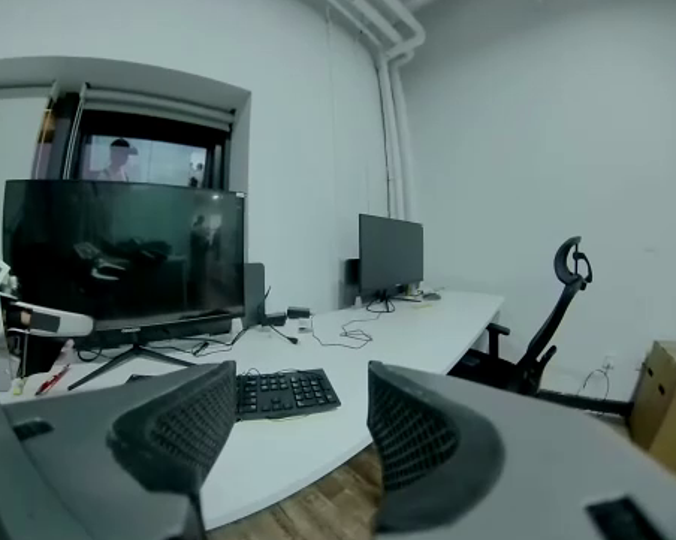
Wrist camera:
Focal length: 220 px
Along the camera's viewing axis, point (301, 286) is 40.5 inches out.
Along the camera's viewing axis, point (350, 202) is 49.8 inches out.
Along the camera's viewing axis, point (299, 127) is 38.1 inches out.
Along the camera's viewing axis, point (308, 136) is 39.8 inches out.
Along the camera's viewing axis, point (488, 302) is 48.2 inches out.
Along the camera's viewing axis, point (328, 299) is 45.9 inches out.
